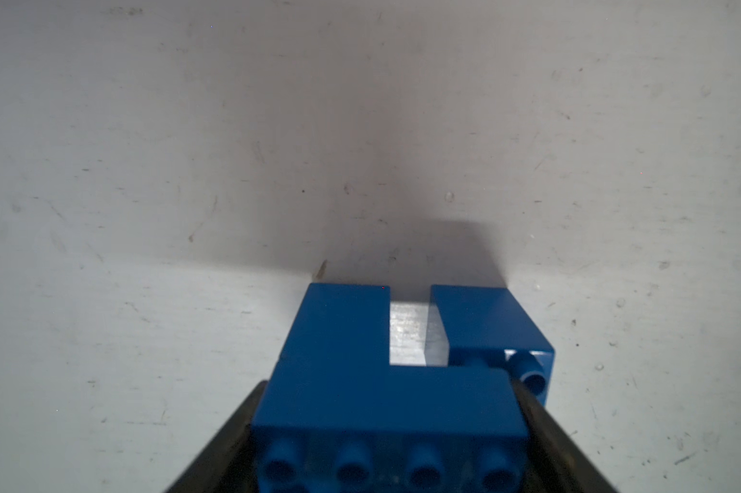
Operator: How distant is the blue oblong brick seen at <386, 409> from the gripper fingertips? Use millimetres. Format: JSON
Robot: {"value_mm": 28}
